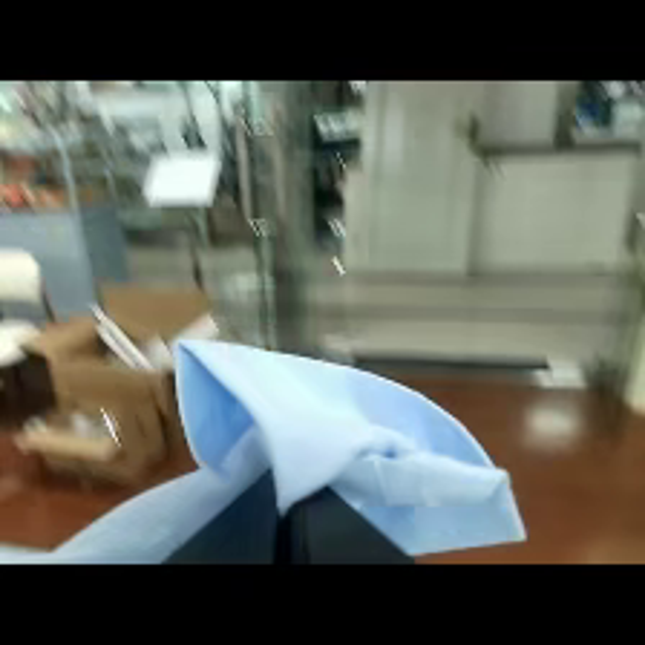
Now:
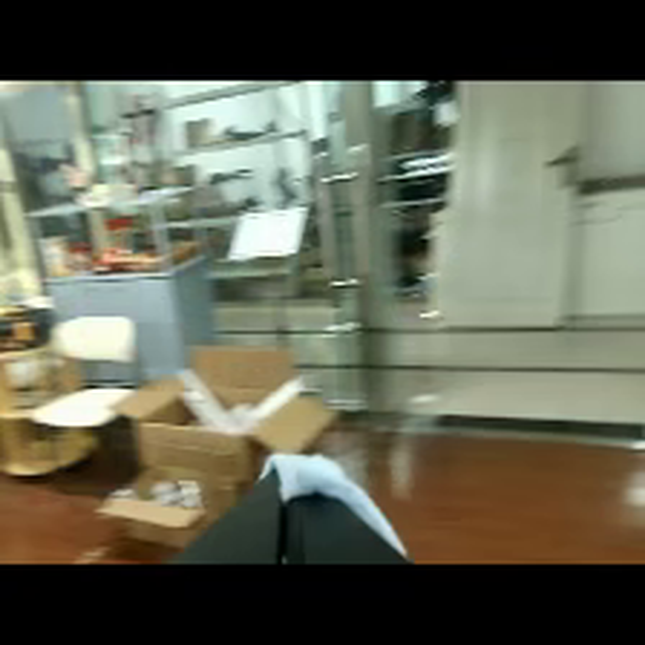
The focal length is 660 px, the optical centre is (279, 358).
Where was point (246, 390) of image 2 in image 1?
[160, 328]
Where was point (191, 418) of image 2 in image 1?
[104, 356]
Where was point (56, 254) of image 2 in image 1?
out of view
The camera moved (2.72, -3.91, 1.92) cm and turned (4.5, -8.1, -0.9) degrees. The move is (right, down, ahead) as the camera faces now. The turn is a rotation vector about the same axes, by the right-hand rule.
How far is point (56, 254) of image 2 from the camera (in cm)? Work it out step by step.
In image 1: out of view, so can't triangulate
Depth ≈ 227.5 cm
